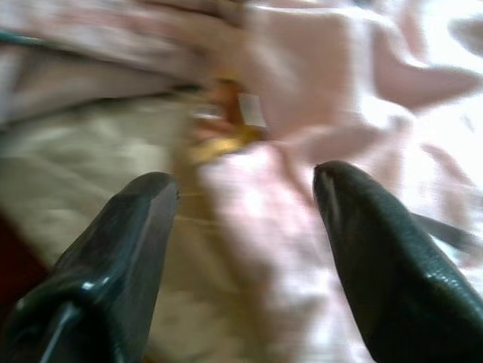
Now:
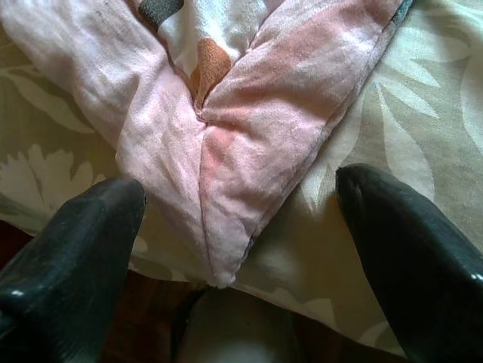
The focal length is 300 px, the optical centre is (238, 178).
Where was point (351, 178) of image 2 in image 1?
on the gripper
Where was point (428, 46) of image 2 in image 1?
out of view
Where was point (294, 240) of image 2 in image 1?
out of view
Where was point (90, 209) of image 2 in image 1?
on the gripper
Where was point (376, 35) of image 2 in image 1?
out of view
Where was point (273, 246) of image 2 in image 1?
out of view
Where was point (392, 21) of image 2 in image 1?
out of view
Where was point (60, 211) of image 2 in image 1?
on the gripper
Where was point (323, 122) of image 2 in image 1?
out of view
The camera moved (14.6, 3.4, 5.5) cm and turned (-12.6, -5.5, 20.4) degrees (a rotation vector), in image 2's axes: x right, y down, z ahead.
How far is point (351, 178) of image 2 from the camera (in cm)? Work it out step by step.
In image 1: it moves with the camera, so can't triangulate
Depth: about 9.3 cm
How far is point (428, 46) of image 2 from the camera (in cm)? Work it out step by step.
In image 1: out of view, so can't triangulate
Depth: about 11.3 cm
